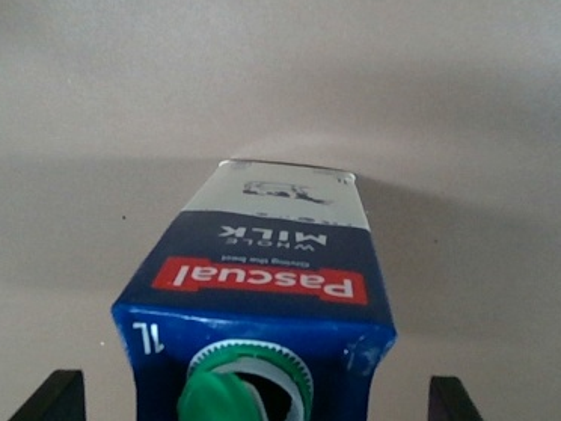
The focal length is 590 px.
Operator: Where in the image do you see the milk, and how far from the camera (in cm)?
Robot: <260, 270>, 17.2 cm
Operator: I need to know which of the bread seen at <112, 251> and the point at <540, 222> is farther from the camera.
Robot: Not in view
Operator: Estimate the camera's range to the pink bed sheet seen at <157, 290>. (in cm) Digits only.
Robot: Can't see any pink bed sheet
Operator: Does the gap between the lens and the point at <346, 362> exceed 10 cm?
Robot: Yes
